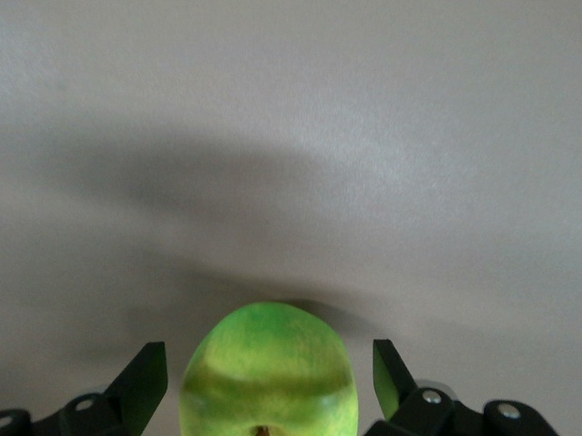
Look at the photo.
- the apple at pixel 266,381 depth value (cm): 13.6
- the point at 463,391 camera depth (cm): 20.7
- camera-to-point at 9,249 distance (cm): 18.4
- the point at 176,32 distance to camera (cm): 17.0
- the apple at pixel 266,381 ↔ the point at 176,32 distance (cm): 16.5
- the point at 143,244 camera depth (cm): 18.6
